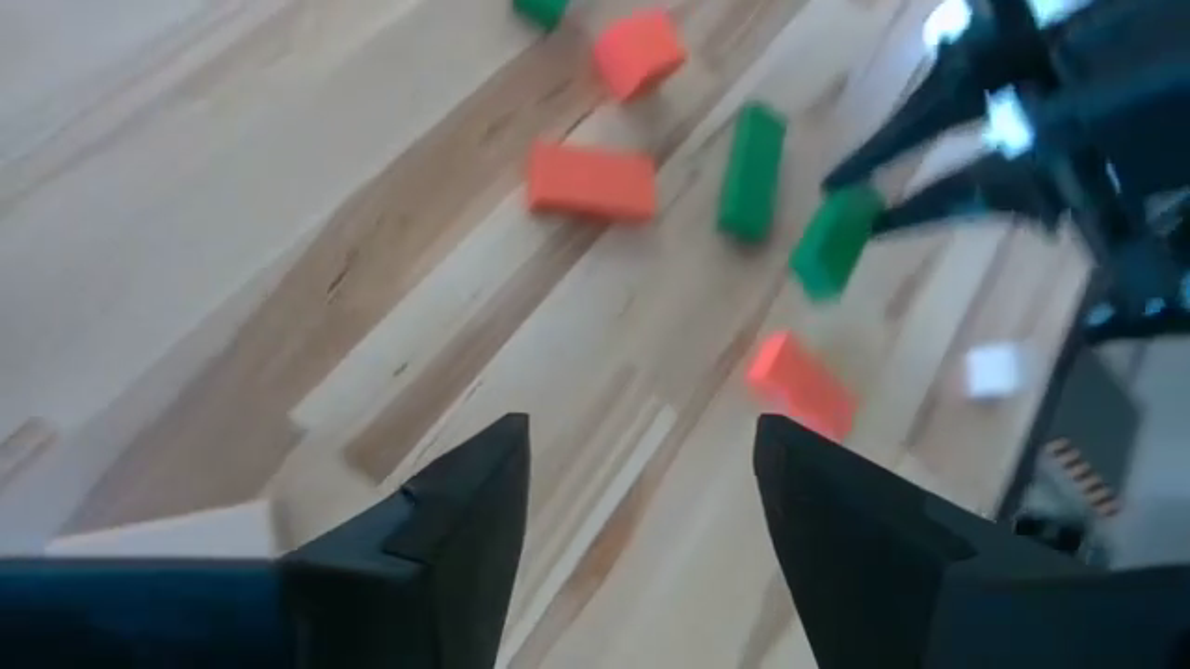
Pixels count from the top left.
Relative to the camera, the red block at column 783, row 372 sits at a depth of 31.4 cm.
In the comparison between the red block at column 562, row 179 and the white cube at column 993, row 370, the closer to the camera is the red block.
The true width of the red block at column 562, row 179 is 3.2 cm.
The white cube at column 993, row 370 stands 3.1 cm high.
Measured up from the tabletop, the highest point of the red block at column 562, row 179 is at 1.5 cm.
